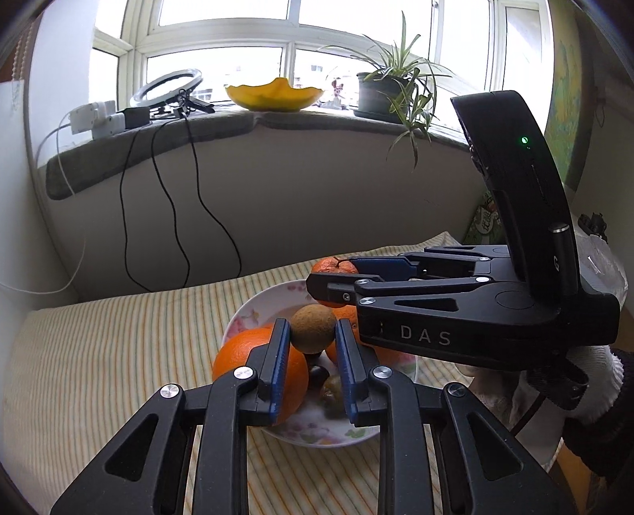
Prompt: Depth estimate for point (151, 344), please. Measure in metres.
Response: It's 0.210 metres away.

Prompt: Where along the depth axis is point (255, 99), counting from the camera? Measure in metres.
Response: Estimated at 0.347 metres.

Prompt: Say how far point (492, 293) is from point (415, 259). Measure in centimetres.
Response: Just about 9.0 centimetres.

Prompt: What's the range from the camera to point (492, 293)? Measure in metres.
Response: Somewhere near 0.075 metres.

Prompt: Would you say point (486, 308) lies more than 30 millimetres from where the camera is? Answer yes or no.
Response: yes

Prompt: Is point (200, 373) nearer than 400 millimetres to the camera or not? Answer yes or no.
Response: yes

